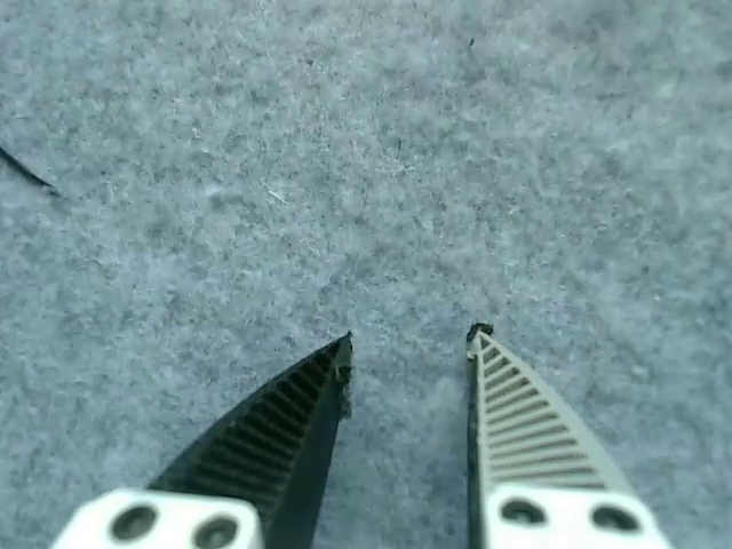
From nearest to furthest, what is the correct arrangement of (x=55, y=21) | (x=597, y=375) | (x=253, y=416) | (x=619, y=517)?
(x=619, y=517) < (x=253, y=416) < (x=597, y=375) < (x=55, y=21)

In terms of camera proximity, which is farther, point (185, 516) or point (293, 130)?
point (293, 130)

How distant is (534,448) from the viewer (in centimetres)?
8.9

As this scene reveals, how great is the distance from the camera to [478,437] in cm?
9.4

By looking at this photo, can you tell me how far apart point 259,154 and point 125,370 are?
69 millimetres

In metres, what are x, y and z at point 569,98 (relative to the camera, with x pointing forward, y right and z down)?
(0.130, 0.051, -0.044)

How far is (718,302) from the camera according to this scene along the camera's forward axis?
12.3 cm

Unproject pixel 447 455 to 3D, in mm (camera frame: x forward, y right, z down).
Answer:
(129, 21, 45)

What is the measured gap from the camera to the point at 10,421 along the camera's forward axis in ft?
0.477

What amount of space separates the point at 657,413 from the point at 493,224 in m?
0.059

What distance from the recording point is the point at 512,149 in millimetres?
131

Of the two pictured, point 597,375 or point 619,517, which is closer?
point 619,517

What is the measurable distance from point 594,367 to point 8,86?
18.0cm

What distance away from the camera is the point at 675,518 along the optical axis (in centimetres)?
12.2

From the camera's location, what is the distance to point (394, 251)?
134 mm

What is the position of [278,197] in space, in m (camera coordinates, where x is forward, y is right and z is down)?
(0.139, -0.023, -0.021)

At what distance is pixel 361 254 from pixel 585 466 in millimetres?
72

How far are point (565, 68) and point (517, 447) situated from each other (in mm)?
95

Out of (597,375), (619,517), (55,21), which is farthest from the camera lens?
(55,21)

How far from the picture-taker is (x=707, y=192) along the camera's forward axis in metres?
0.125

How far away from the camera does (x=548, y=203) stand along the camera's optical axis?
12.9cm

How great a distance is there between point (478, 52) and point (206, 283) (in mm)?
94
